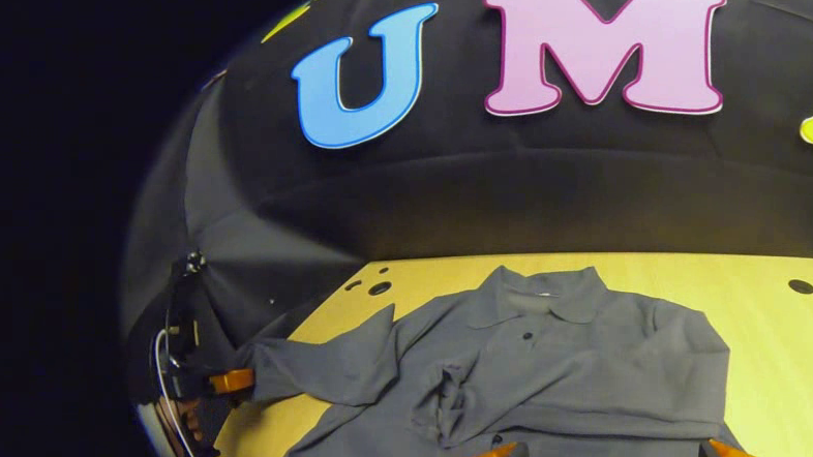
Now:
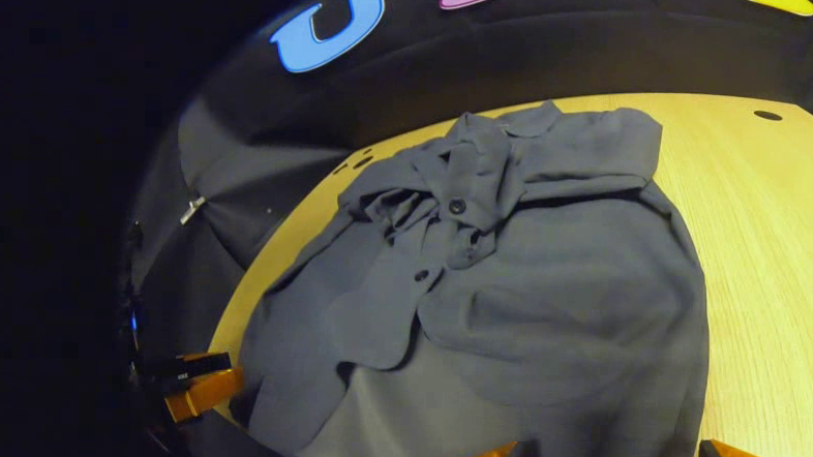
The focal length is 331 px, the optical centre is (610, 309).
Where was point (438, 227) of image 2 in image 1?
hidden
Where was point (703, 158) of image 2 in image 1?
[759, 367]
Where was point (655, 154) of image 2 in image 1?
[723, 378]
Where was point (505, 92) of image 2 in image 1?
[539, 236]
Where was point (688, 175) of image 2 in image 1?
[749, 395]
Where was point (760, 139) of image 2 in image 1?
[803, 326]
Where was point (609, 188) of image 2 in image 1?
[689, 433]
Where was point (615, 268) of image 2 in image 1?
out of view
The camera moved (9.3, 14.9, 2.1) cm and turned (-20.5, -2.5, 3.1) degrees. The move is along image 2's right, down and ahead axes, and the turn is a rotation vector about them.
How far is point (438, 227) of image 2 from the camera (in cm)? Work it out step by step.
In image 1: hidden, so can't triangulate
Depth ≈ 30.4 cm
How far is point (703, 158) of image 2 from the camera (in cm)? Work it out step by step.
In image 1: (759, 367)
Lens distortion: too large to triangulate
Depth ≈ 36.6 cm
